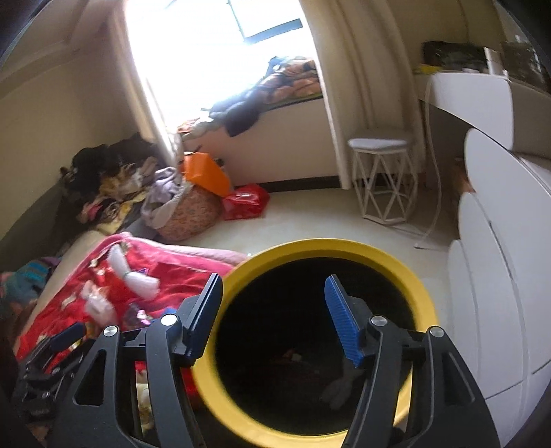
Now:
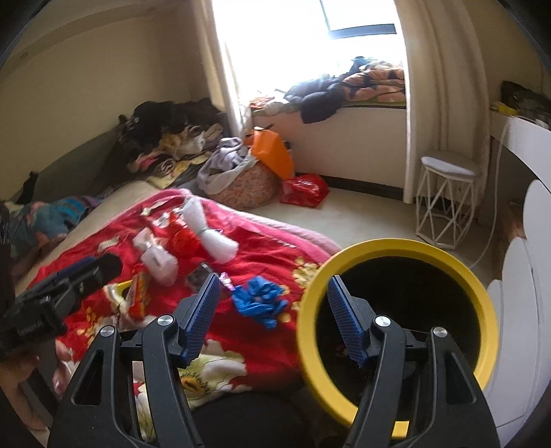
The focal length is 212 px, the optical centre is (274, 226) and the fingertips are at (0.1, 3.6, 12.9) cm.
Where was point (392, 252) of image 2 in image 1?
[299, 255]
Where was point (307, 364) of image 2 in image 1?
[205, 395]
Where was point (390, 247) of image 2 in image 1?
[297, 251]
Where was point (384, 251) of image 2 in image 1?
[290, 256]
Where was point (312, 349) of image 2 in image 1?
[209, 377]
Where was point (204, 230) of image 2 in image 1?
[126, 274]
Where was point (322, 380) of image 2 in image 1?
[224, 409]
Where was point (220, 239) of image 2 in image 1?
[142, 279]
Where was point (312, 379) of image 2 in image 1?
[213, 409]
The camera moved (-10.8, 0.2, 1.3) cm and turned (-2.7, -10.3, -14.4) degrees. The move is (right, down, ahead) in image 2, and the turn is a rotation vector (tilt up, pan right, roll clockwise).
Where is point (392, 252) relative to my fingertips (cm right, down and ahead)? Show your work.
Match in image 1: (299, 255)
Lens distortion: too large to triangulate
Depth ~ 27.9 cm
Right of the camera ~ 17.6 cm
Down from the camera ~ 3.9 cm
From the fingertips = (right, down, depth) - fingertips = (17.6, 3.9, 27.9) - (0.1, 3.6, 12.9) = (17.5, 0.3, 15.0) cm
Between the fingers? no
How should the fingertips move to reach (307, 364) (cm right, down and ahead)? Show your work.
Match in image 1: (205, 395)
Lens distortion: too large to triangulate
Depth ~ 16.4 cm
Right of the camera ~ 3.0 cm
Down from the camera ~ 12.8 cm
From the fingertips = (right, down, depth) - fingertips = (3.0, 12.8, 16.4) - (0.1, 3.6, 12.9) = (2.9, 9.2, 3.5) cm
Between the fingers? no
